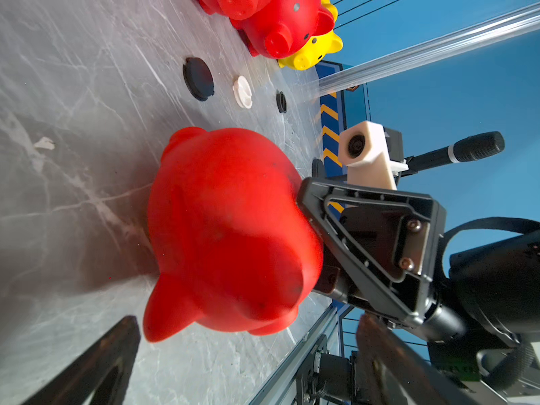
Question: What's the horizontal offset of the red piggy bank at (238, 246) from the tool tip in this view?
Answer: 6 millimeters left

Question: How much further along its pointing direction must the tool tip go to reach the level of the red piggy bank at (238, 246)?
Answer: 21 millimeters

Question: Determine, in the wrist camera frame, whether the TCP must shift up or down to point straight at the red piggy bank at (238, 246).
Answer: up

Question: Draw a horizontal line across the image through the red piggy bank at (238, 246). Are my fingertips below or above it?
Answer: below

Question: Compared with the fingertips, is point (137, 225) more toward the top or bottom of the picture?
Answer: top

